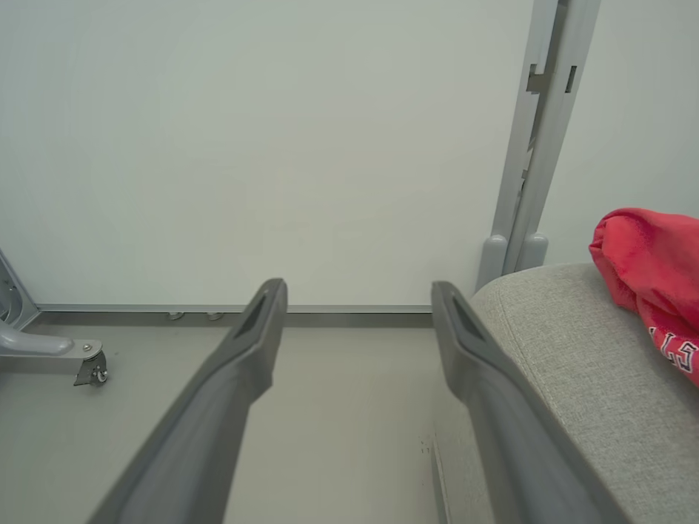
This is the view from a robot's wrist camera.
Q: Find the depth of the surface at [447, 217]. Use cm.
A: 66.0 cm
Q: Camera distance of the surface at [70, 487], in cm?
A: 53.7 cm
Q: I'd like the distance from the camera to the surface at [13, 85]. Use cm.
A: 57.4 cm
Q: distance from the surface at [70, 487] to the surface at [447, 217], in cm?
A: 77.3 cm
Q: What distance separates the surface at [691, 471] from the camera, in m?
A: 0.183 m
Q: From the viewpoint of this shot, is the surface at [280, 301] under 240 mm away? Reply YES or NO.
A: YES
